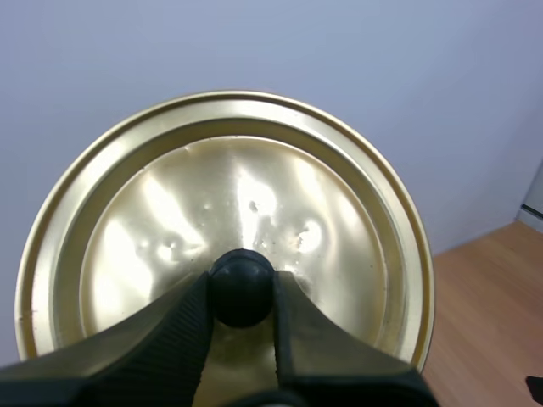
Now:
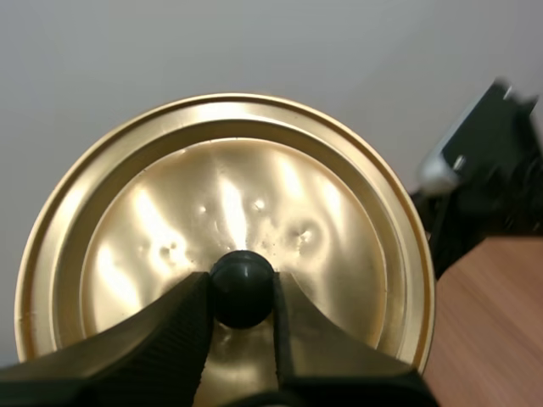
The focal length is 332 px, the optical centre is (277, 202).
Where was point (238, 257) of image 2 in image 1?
moved
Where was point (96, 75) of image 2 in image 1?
[25, 162]
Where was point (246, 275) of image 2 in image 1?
moved
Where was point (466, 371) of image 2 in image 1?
out of view
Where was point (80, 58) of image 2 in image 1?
[4, 144]
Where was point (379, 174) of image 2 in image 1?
moved
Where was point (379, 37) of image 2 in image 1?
hidden
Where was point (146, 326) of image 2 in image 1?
on the gripper
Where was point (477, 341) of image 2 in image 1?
out of view
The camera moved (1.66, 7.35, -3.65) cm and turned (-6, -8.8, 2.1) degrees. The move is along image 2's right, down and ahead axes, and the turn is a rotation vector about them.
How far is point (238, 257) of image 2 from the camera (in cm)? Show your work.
In image 1: it moved, so can't triangulate
Estimated depth ~ 12.9 cm
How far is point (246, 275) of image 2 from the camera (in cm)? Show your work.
In image 1: it moved, so can't triangulate
Estimated depth ~ 12.4 cm
